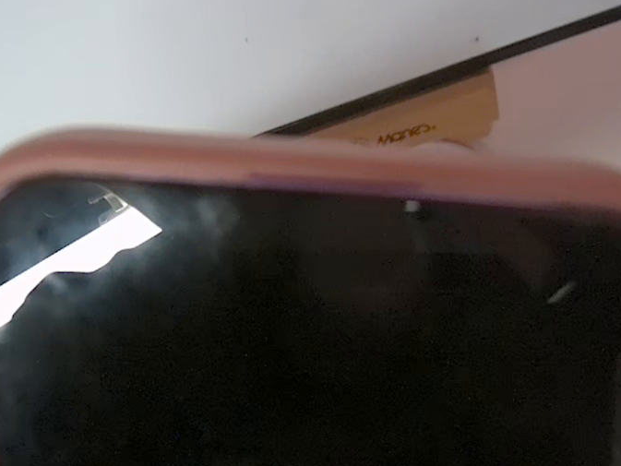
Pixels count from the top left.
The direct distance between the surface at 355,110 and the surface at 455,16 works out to 0.051 metres.
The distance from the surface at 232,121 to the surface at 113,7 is 0.065 metres.
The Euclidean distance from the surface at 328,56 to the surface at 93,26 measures 0.094 metres.
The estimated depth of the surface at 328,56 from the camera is 0.262 metres.
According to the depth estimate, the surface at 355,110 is 0.273 metres from the camera.
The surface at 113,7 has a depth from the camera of 0.250 metres.
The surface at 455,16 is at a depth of 0.248 metres.
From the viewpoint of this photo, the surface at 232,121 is 0.288 metres away.
